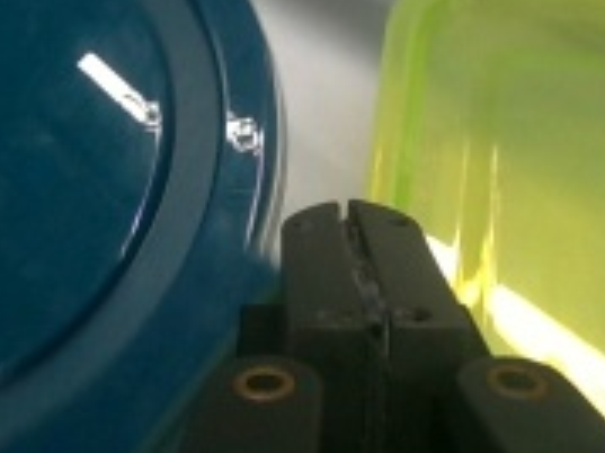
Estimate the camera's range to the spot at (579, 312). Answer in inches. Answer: 7.5
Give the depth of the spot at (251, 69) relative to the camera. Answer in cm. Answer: 12.4
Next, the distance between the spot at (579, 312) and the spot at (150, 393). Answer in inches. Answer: 5.1
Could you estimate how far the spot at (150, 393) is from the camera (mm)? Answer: 99
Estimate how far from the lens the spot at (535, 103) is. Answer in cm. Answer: 21.2
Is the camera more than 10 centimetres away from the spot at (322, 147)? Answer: yes
